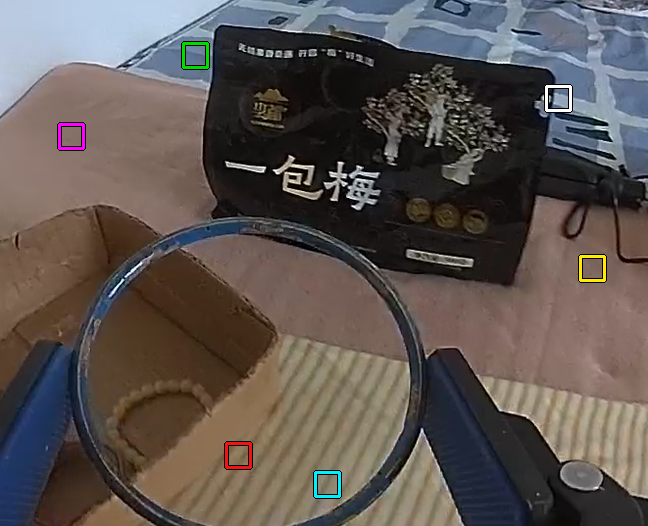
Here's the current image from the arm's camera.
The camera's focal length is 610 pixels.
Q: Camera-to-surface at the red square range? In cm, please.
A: 31.4cm
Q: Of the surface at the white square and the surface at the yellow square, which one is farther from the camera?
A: the surface at the white square
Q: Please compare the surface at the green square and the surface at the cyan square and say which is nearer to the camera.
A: the surface at the cyan square
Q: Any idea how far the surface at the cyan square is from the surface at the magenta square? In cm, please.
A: 42.1cm
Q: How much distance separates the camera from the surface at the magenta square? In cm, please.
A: 54.4cm
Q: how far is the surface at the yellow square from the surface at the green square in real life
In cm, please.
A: 53.9cm
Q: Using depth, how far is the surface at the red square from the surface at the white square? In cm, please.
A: 57.4cm
